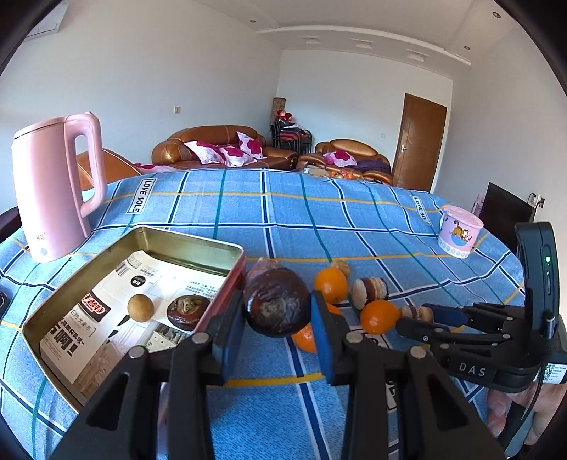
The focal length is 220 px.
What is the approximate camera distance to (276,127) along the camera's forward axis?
3.631 m

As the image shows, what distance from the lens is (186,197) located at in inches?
14.00

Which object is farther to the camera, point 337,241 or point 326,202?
point 326,202

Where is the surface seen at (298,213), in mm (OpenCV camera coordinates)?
(35, -48, 364)

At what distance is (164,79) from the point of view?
1737mm

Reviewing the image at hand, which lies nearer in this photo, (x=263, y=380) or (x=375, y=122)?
(x=263, y=380)

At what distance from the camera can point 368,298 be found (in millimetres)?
196

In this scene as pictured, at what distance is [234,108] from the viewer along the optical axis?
2983mm

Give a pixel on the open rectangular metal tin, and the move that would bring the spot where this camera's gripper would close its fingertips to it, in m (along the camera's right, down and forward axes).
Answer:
(198, 244), offset (-0.083, -0.032, 0.090)

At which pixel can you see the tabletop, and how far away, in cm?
[248, 212], 35.2 cm

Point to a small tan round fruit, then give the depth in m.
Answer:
[141, 308], 0.156 m

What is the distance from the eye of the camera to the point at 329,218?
14.81 inches

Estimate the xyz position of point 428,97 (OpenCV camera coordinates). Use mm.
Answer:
(2838, -2727, 2636)

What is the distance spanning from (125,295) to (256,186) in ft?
0.959

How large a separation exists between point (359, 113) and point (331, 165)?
147.1 centimetres

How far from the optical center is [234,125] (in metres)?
2.886

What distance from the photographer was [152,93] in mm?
1702

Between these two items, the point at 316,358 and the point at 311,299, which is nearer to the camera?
the point at 311,299

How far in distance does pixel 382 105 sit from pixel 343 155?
1471 millimetres

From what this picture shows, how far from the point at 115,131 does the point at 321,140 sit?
3572mm
